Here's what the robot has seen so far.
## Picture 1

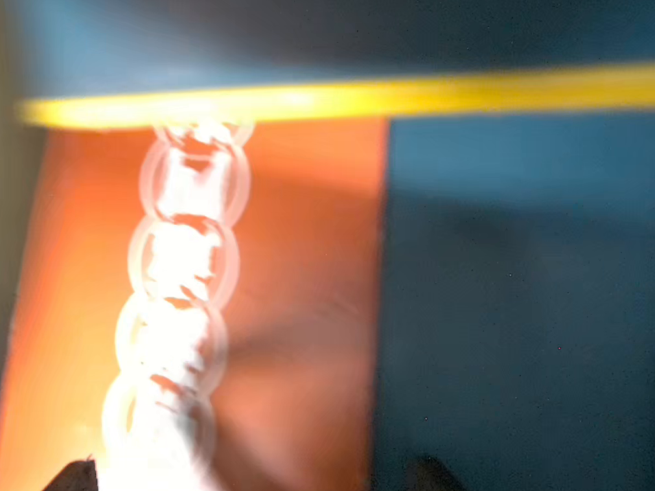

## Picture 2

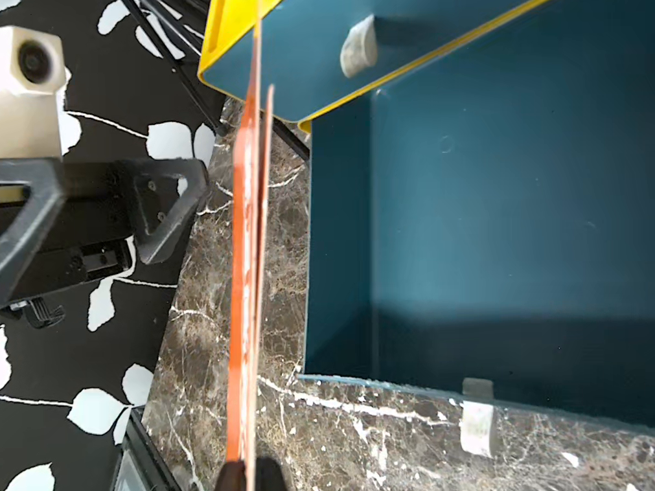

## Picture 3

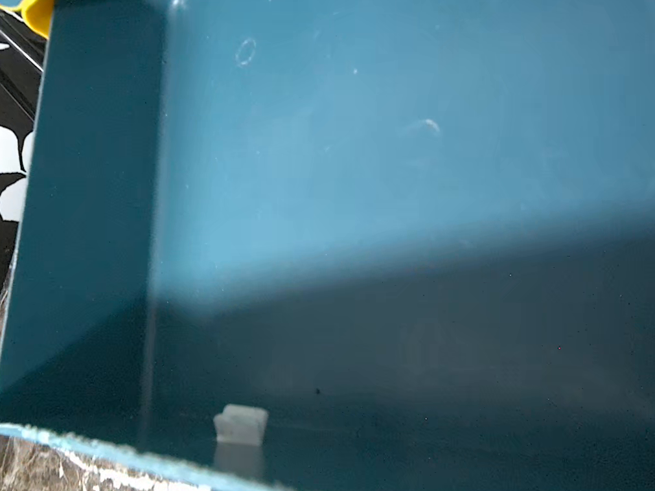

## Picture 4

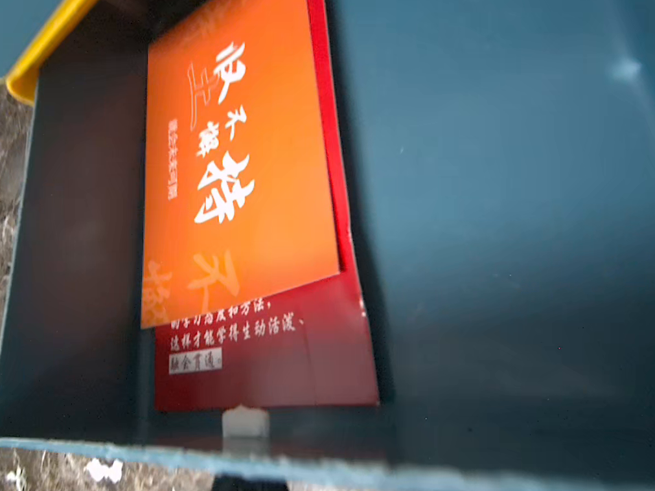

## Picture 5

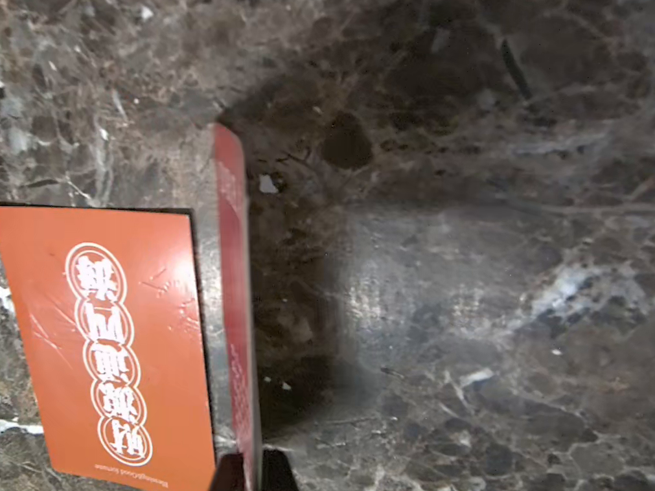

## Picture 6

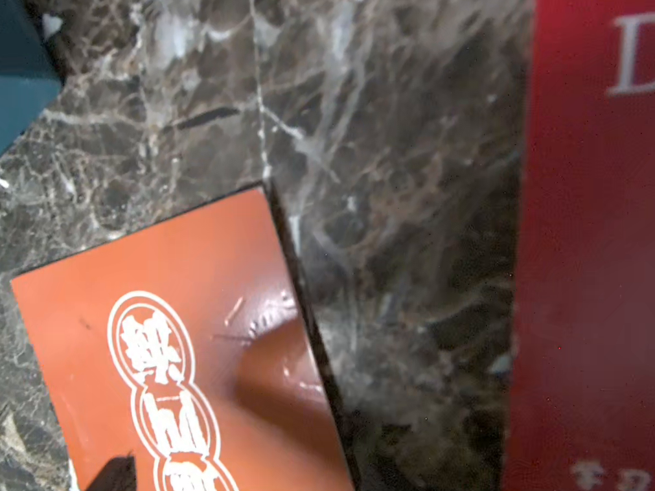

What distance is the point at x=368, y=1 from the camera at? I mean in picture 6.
8.0 cm

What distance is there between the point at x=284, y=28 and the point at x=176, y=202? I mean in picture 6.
4.5 cm

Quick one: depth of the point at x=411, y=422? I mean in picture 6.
9.5 cm

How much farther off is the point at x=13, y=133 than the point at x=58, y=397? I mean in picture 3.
43.3 cm

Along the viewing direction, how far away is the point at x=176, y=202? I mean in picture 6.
10.2 cm

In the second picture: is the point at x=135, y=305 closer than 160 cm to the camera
Yes

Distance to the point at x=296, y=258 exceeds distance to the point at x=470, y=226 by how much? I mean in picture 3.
2.4 cm

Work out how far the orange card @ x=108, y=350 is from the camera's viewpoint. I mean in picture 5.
18.8 cm

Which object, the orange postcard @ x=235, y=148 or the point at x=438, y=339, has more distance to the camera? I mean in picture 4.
The orange postcard @ x=235, y=148

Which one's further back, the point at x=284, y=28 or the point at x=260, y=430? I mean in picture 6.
The point at x=260, y=430

